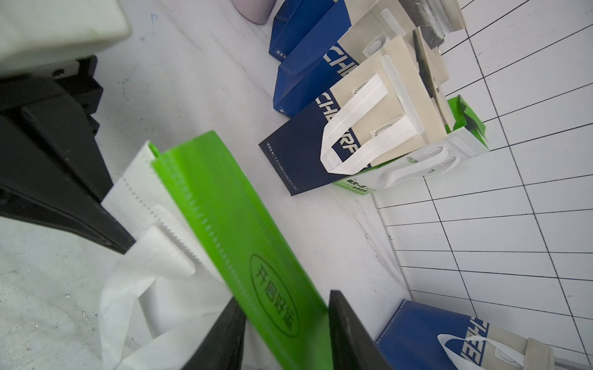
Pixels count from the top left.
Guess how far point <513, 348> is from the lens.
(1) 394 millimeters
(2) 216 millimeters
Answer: 1
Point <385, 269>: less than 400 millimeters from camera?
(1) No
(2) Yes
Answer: 1
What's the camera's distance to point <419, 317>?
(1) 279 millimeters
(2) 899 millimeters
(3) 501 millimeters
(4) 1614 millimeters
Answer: 3
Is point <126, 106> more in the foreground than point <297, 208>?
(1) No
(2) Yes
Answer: 2
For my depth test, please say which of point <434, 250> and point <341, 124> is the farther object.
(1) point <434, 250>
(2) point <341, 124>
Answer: 1
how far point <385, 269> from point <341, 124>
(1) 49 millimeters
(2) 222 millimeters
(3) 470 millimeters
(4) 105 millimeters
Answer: 3
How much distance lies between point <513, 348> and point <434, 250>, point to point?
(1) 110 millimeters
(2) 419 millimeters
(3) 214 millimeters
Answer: 3
